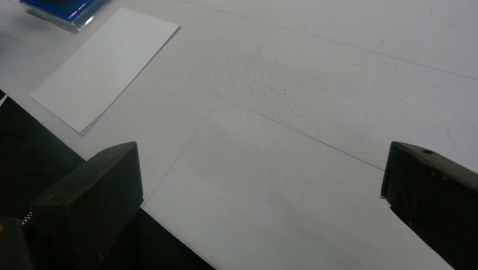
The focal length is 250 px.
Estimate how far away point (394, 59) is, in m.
0.192
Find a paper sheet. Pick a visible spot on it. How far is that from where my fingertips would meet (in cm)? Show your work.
Where the fingertips would meet: pixel (258, 149), depth ~ 11.2 cm
Paper sheet: pixel (80, 90), depth ~ 25.3 cm
Forward = object depth - fingertip depth = 25.3 - 11.2 = 14.1 cm
Right of the fingertips ~ -17.3 cm
Down from the fingertips ~ -5.3 cm
Distance = sqrt(forward**2 + right**2 + down**2) = sqrt(14.1**2 + (-17.3)**2 + (-5.3)**2) = 22.9 cm
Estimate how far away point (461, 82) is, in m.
0.172
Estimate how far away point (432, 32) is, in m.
0.196
